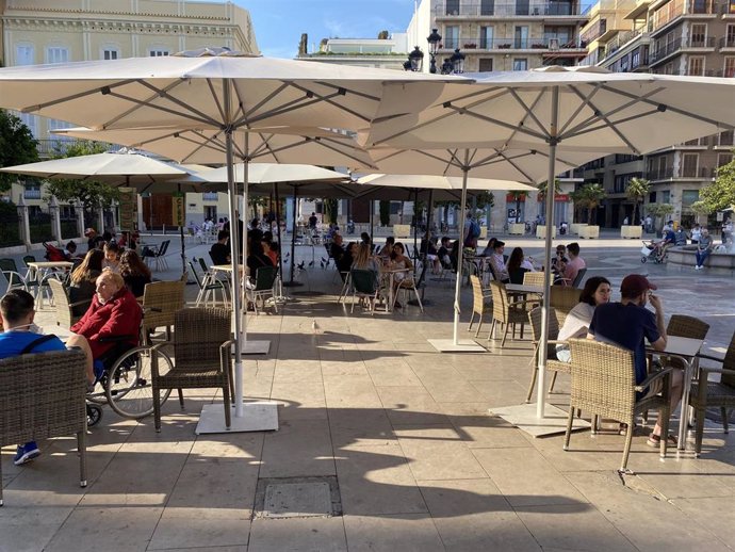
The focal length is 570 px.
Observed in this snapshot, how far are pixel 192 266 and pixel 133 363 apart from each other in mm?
4401

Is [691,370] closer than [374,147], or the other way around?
[691,370]

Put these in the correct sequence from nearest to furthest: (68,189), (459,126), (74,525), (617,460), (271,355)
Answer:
(74,525)
(617,460)
(459,126)
(271,355)
(68,189)

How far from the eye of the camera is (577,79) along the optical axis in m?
3.55

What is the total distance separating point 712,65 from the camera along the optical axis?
4822cm

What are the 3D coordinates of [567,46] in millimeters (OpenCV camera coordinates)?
(19075, -21924, 54594)

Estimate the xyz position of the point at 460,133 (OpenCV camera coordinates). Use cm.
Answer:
(90, -137, 550)

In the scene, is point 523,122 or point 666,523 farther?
point 523,122

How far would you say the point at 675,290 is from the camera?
13.6 metres

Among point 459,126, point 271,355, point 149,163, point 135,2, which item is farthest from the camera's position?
point 135,2

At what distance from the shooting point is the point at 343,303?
996 cm

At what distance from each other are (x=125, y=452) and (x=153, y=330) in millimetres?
2899

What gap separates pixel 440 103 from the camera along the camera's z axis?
4.70 m

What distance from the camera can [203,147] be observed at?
788cm

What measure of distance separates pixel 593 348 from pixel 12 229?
72.7 feet

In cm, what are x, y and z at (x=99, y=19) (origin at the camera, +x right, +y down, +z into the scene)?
(-1840, -1759, 3925)

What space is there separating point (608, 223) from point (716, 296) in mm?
54275

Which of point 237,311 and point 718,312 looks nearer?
point 237,311

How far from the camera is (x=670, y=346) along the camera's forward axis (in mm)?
4348

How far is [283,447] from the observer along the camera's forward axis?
4.01m

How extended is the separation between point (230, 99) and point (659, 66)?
57436 millimetres

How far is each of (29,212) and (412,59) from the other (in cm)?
1681

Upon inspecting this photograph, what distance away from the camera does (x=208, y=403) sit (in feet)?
16.2
